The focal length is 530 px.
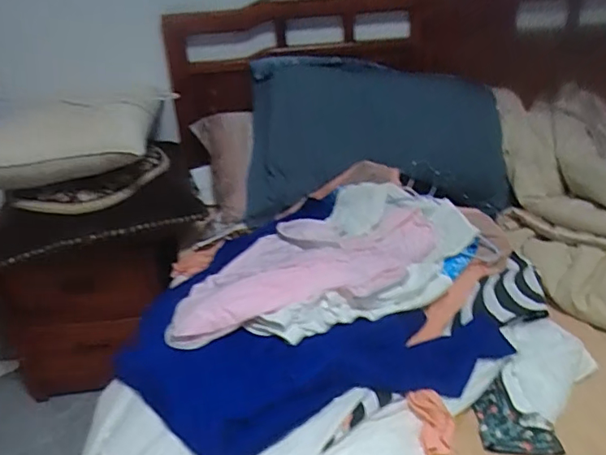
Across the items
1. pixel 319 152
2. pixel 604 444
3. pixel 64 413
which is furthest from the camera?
pixel 64 413

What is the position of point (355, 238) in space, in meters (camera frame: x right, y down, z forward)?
(0.119, 0.025, 1.206)

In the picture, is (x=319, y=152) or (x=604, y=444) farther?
(x=319, y=152)

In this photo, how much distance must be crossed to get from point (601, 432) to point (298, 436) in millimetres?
504

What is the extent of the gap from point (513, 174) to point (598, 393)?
0.618 m

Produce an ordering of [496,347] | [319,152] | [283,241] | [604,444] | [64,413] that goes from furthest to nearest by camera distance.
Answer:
1. [64,413]
2. [319,152]
3. [283,241]
4. [496,347]
5. [604,444]

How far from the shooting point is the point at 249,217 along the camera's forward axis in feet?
4.414

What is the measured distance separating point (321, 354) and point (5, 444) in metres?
1.173

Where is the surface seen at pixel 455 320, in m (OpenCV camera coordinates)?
(0.289, 0.177, 1.012)

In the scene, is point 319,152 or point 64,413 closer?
point 319,152

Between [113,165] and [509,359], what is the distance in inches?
36.87

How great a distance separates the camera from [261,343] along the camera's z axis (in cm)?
92.7

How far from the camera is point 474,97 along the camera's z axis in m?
1.334

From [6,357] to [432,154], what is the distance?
155.2cm

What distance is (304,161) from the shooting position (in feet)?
4.322

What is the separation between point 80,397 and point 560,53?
177.6 cm

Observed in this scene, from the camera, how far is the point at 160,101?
1461mm

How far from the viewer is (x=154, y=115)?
58.79 inches

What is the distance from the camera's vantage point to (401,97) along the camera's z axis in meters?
1.274

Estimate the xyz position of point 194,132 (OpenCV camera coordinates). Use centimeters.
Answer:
(-33.6, -29.4, 165.2)

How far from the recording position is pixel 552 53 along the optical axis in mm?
1562

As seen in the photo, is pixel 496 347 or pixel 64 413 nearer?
pixel 496 347

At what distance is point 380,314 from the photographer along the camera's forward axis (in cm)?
97.7
